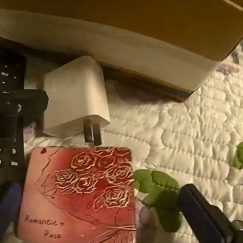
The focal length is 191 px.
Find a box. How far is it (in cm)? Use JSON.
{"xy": [107, 4], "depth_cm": 8.9}
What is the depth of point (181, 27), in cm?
8.7
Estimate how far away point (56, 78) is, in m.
0.132
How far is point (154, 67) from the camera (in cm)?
12.4
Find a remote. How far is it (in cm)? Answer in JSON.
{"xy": [2, 69], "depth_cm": 14.2}
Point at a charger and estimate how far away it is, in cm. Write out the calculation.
Location: (75, 97)
Edge pixels: (48, 100), (107, 101)
Size in the image = √((107 - 48)² + (101 - 100)²) = 59 px
Actual size ≈ 4.0 cm
Depth = focal length × actual size / size in the image = 191 × 4.0 / 59 = 12.9 cm
